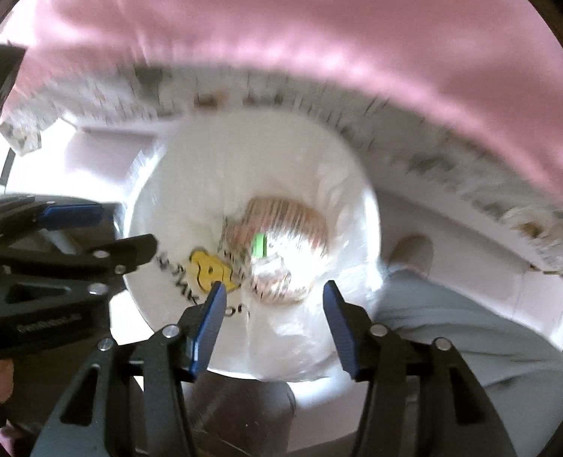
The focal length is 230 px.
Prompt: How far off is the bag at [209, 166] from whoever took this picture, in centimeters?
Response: 26.4 centimeters

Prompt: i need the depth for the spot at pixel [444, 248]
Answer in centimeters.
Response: 40.2 centimeters

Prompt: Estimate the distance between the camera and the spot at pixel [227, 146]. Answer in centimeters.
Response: 24.3 centimeters

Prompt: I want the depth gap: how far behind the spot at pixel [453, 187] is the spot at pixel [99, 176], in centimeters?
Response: 39.4 centimeters

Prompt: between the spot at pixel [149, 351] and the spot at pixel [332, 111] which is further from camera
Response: the spot at pixel [332, 111]

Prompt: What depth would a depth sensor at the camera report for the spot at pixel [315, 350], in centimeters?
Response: 17.5 centimeters

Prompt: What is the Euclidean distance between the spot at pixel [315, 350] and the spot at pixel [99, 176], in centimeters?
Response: 76.6 centimeters

